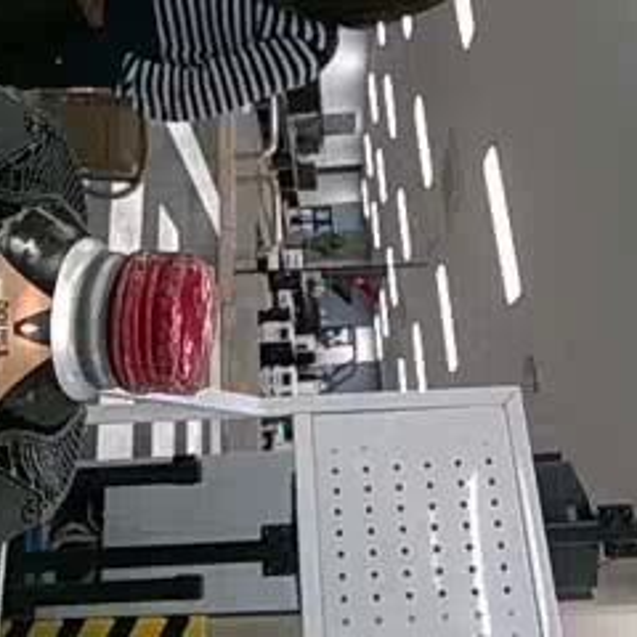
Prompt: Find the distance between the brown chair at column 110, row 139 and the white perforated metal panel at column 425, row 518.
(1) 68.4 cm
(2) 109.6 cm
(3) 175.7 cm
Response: (3) 175.7 cm

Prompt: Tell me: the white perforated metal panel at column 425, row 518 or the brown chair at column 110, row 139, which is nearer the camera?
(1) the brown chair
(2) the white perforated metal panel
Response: (2) the white perforated metal panel

